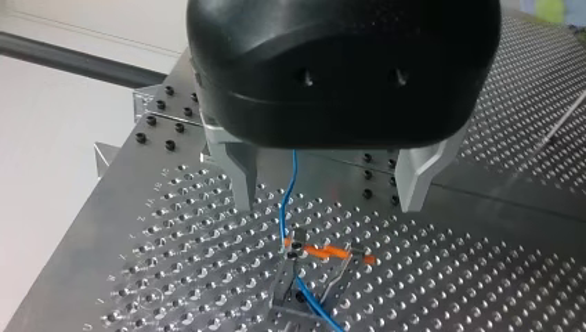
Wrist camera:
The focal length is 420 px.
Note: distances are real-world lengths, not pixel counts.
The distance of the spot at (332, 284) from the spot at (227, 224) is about 20 centimeters.
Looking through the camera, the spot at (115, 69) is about 55 centimeters away.
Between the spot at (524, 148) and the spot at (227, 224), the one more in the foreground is the spot at (227, 224).
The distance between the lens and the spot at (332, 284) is 19 centimeters.
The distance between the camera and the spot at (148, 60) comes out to 171 centimeters.
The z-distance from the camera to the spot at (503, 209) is 48 centimeters.
